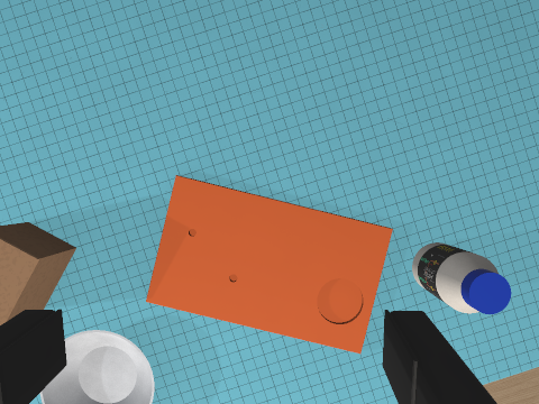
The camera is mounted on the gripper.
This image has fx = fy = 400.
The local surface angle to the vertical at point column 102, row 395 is 90°.
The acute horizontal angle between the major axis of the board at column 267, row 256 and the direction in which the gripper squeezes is 14°.
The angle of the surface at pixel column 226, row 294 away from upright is 90°.
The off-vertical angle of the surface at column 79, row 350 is 47°.
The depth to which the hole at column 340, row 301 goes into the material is 5 mm.
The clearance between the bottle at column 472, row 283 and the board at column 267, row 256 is 28 mm.
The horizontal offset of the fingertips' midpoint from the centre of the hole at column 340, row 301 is 94 mm.
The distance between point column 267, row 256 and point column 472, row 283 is 170 mm.
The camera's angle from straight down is 2°.
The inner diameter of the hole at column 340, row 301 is 43 mm.
